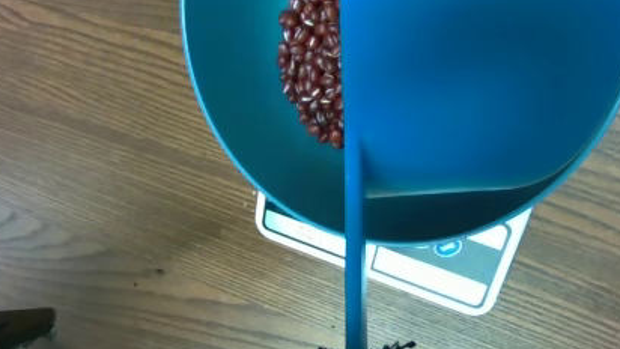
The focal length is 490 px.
Operator: what's the gap in depth from point [447, 328] to point [194, 336]
Answer in inches. Just the number.
Robot: 3.2
Operator: the depth at point [176, 199]? Answer in inches. Just the number.
Robot: 13.9
Operator: please estimate depth for point [279, 203]
Answer in inches. Just the number.
Robot: 7.9
Operator: How big is the depth gap between point [104, 53] and point [333, 71]? Answer in inches. Just the number.
Robot: 4.8
